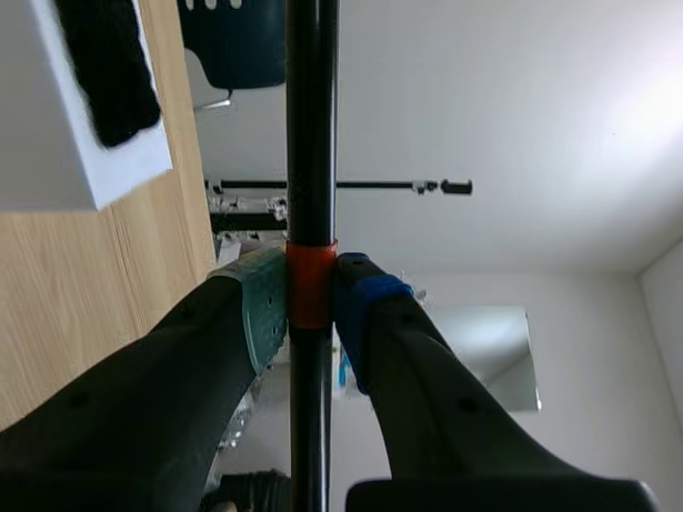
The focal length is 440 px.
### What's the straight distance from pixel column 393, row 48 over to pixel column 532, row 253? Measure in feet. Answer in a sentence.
I'd say 4.9 ft.

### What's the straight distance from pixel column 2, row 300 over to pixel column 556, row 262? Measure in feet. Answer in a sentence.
I'd say 8.4 ft.

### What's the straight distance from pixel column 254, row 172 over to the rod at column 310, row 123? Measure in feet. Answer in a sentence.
I'd say 6.0 ft.

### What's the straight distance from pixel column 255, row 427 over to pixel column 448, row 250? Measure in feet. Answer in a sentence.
I'd say 4.7 ft.

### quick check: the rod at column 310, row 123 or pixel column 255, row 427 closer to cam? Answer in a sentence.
The rod at column 310, row 123 is closer to the camera.

